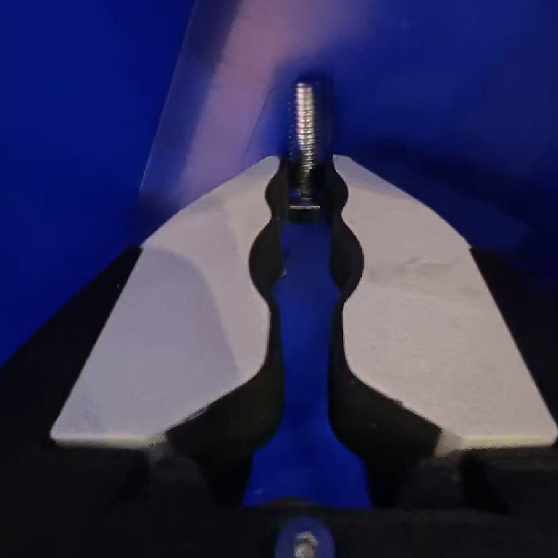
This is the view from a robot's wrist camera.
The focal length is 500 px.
Query: Does pixel (481, 171) fall at a range of less than 0.26 m from the camera?
Result: yes
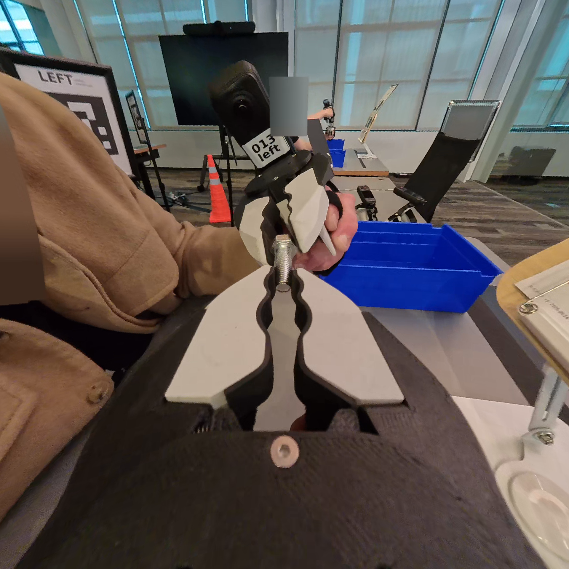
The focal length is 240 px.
Query: Does pixel (565, 16) fall at a range of less than 7 m from the camera?
Result: yes
